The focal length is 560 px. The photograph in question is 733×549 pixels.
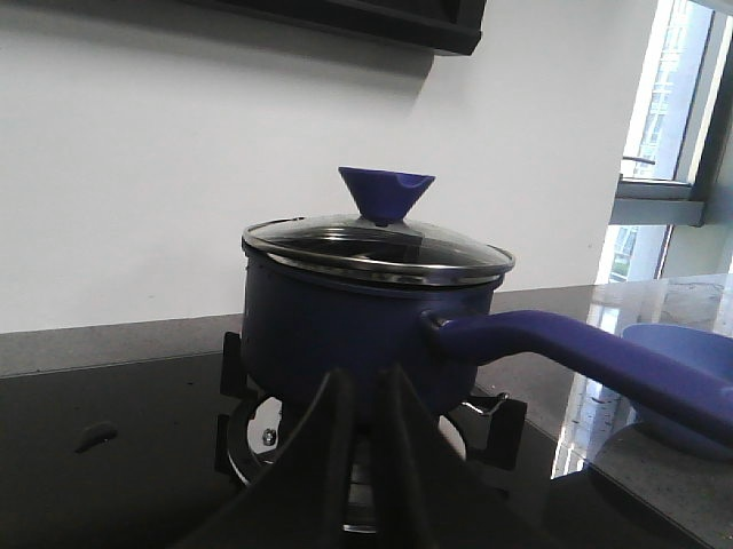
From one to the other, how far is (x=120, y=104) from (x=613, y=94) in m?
0.661

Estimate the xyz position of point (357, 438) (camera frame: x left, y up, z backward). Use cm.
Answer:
(0.1, -2.9, -8.9)

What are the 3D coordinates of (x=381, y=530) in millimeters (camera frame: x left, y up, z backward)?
(-2, -45, -91)

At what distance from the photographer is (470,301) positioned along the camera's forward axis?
12.29 inches

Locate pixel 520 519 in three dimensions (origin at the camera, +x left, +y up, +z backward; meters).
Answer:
(-0.018, -0.032, -0.067)

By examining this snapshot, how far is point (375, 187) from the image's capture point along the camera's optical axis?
1.107ft

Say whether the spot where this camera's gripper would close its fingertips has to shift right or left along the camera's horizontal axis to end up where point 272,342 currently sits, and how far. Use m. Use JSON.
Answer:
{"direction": "left", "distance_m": 0.054}

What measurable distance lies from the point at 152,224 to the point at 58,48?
0.168 metres

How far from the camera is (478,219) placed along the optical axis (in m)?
0.754

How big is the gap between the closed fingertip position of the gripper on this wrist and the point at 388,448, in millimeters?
33

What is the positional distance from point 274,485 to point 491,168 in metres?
0.707

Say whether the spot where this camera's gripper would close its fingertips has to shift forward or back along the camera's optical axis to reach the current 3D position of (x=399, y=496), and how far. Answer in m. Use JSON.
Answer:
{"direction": "back", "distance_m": 0.045}

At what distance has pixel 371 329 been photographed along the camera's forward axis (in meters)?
0.299

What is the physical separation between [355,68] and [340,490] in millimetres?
583

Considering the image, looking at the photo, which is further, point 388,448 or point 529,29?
point 529,29

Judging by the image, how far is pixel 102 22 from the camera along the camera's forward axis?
1.575 ft

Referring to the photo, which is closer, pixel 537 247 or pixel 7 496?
pixel 7 496

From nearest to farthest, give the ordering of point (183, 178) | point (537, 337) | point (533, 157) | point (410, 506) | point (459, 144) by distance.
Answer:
point (410, 506)
point (537, 337)
point (183, 178)
point (459, 144)
point (533, 157)

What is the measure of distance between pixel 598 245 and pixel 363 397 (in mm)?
880

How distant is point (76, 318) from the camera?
1.752 ft

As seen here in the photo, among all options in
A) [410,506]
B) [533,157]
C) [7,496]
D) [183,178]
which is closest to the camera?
[410,506]

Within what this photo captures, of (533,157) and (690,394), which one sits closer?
(690,394)

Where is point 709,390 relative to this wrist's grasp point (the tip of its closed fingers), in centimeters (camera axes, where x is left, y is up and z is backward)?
(-11.4, -1.3, -7.3)

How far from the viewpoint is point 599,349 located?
223mm

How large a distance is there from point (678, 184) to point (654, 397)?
161.8 centimetres

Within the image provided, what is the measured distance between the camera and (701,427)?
7.36 inches

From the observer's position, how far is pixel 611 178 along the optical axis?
0.870m
